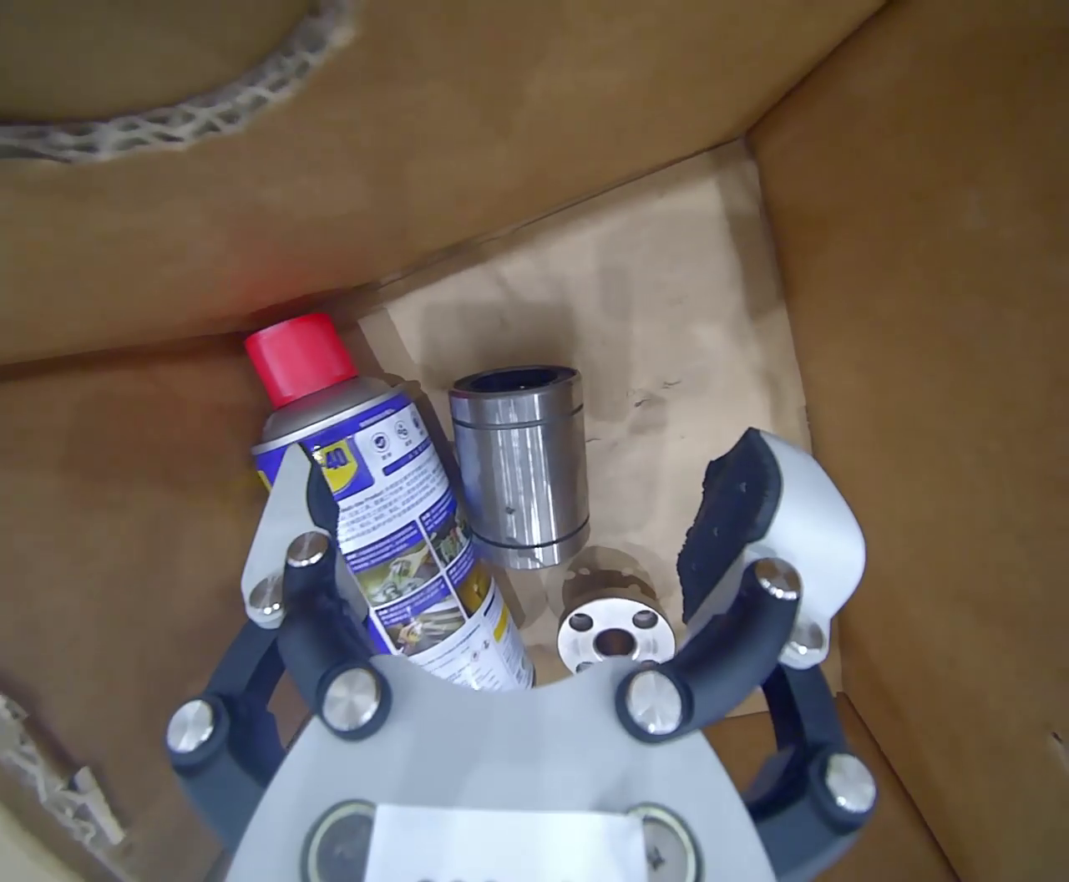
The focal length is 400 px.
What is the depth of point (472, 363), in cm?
18.0
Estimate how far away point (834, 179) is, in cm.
10.7
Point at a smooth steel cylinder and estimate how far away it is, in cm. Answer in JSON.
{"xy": [518, 421], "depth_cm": 13.2}
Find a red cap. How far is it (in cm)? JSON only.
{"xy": [298, 357], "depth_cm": 14.0}
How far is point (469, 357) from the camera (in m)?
0.18
